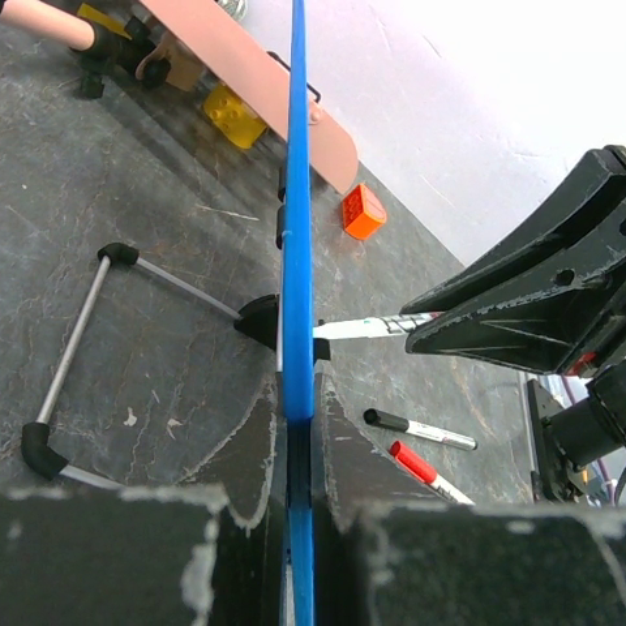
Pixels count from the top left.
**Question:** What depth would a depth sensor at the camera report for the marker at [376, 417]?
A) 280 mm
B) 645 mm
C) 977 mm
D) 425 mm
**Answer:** D

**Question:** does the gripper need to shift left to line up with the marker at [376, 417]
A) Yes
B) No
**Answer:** B

